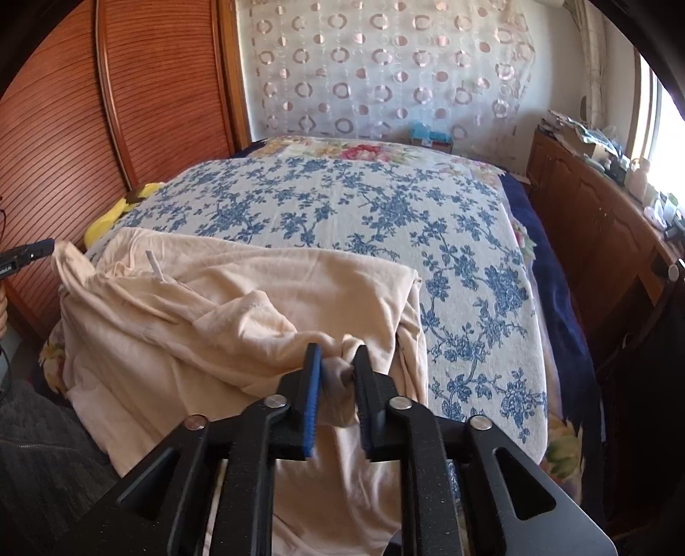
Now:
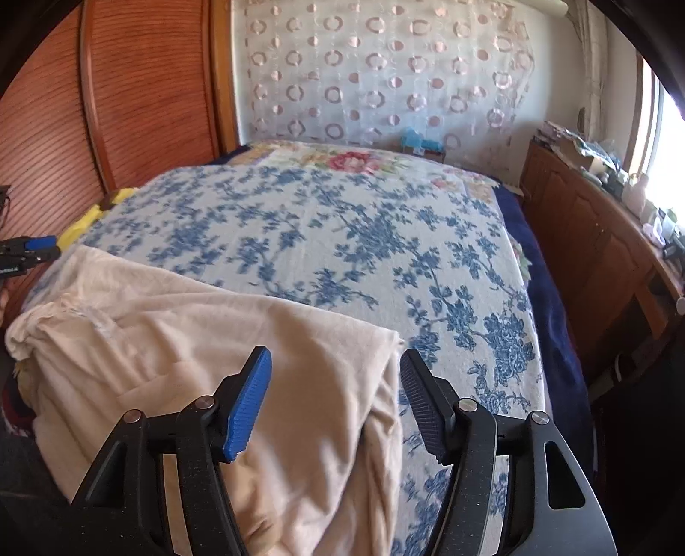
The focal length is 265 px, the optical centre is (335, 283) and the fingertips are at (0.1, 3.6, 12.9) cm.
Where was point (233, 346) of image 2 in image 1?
[291, 284]
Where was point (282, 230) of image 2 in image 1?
[316, 206]
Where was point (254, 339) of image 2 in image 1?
[308, 277]
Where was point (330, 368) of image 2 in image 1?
[370, 288]
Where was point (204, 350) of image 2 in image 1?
[266, 288]
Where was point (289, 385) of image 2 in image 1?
[338, 306]
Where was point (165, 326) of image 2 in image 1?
[230, 274]
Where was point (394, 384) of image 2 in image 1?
[417, 308]
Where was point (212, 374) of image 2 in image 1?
[275, 304]
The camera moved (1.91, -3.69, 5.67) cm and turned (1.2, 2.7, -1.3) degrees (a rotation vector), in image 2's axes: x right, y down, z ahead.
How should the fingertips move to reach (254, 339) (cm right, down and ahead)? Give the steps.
Match in image 1: (308, 277)
Lens distortion: small
Corrected for the turn = (308, 277) rotated by (-1.2, -2.7, 1.3) degrees = (295, 282)
Parallax in y = 282 − 339 = -57 px
Pixels from centre = 282 − 283 = -1 px
Depth = (focal length × move down − pixels from centre × move ahead) / parallax = (265 × (-3.69) − (-1) × 5.67) / (-57) = (-977.85 − (-5.67)) / (-57) = -972.18 / (-57) = 17.1 cm
Right of the camera ≈ -5.5 cm
Down from the camera ≈ 3.8 cm
From the fingertips = (right, down, depth) − fingertips = (-5.5, 3.8, 17.1) − (0.1, 3.6, 12.9) = (-5.6, 0.2, 4.2) cm
Is that point where the fingertips would close? no
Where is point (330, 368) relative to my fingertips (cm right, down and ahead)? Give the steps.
Match in image 1: (370, 288)
Lens distortion: small
Corrected for the turn = (370, 288) rotated by (-1.2, -2.7, 1.3) degrees = (357, 294)
Parallax in y = 294 − 368 = -74 px
Pixels from centre = 294 − 283 = 11 px
Depth = (focal length × move down − pixels from centre × move ahead) / parallax = (265 × (-3.69) − 11 × 5.67) / (-74) = (-977.85 − 62.37) / (-74) = -1040.22 / (-74) = 14.1 cm
Right of the camera ≈ -0.3 cm
Down from the camera ≈ 4.7 cm
From the fingertips = (right, down, depth) − fingertips = (-0.3, 4.7, 14.1) − (0.1, 3.6, 12.9) = (-0.4, 1.1, 1.2) cm
Is that point where the fingertips would close? maybe
